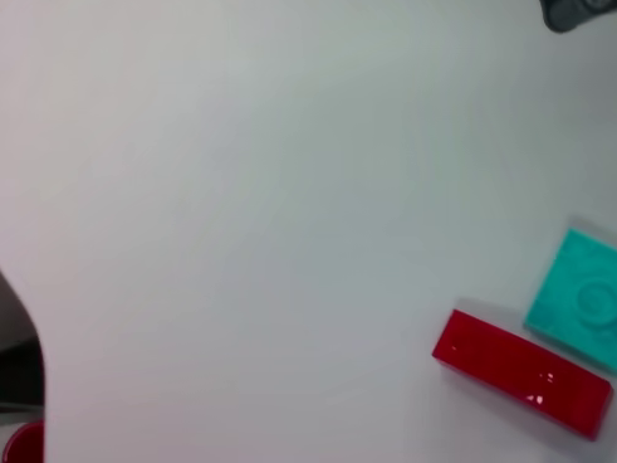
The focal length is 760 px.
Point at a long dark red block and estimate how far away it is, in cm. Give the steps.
Location: (523, 371)
Opposite edges: (444, 329), (605, 414)
Apparent span = sqrt((605 - 444)**2 + (414 - 329)**2) = 182 px
Physical span ~ 4.8 cm
Distance from the camera = focal length * physical span / apparent span = 760 * 4.8 / 182 = 20.0 cm
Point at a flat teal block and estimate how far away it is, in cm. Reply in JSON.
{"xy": [597, 300], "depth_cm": 21.5}
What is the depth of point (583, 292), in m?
0.22
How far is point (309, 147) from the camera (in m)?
0.25
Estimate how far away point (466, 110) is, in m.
0.25
